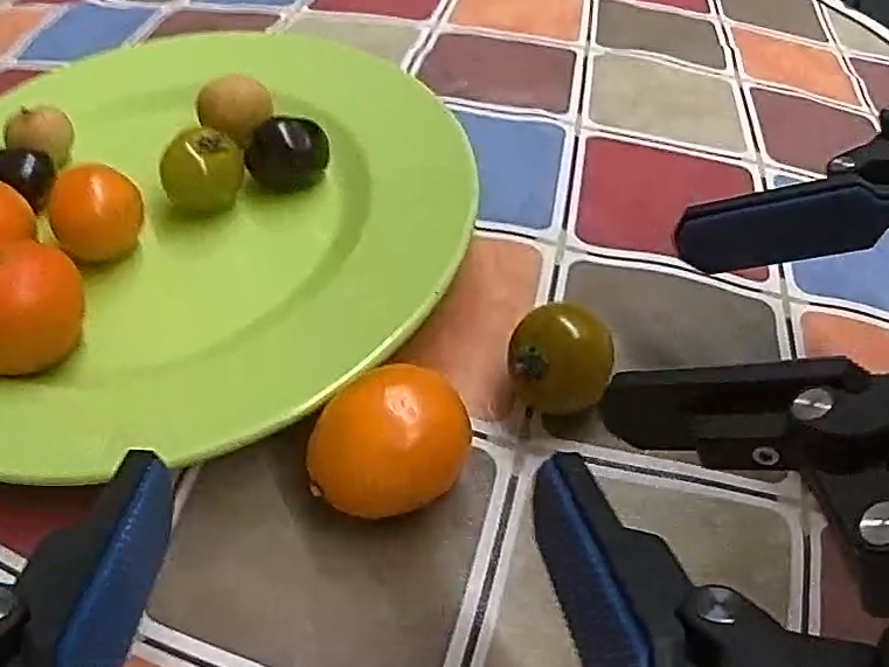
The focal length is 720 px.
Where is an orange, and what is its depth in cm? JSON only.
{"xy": [386, 439], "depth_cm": 14.7}
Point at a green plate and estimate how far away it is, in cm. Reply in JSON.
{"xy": [242, 331], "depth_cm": 19.8}
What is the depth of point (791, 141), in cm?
26.5
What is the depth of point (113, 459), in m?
0.153
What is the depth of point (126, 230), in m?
0.215
